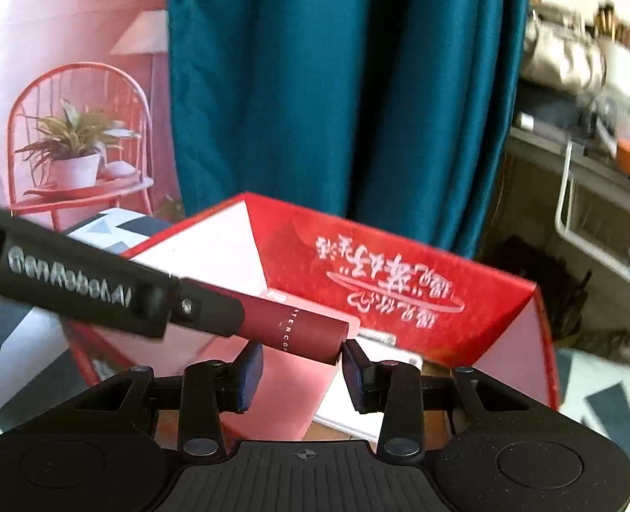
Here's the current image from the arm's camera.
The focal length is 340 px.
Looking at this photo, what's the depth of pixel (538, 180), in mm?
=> approx. 778 mm
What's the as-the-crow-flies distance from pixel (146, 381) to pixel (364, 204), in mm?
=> approx. 376 mm
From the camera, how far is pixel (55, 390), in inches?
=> approx. 9.2 in
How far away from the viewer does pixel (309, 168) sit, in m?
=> approx. 0.395 m
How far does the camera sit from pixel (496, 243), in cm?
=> approx. 78.9 cm
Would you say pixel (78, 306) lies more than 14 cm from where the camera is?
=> nope
